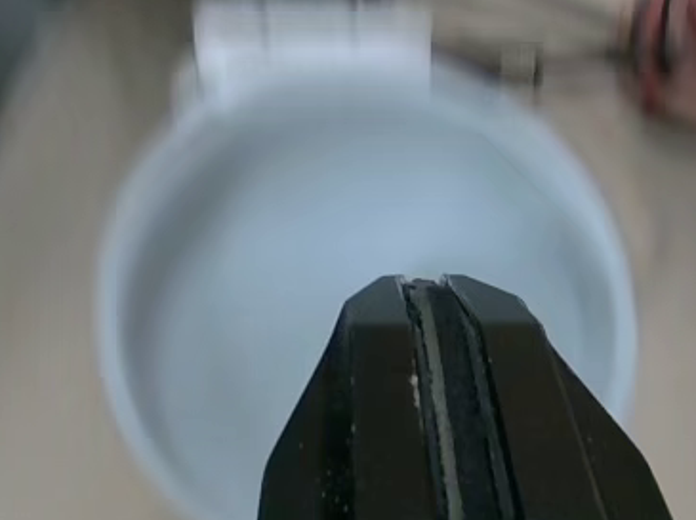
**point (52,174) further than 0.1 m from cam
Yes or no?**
yes

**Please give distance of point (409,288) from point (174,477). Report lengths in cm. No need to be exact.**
Close to 5 cm.

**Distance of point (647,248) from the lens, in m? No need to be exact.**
Its depth is about 0.26 m.

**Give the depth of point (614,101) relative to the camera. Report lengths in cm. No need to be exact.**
27 cm or so.

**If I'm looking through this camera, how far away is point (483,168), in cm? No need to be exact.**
It's roughly 12 cm from the lens.

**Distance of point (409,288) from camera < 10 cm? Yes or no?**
yes

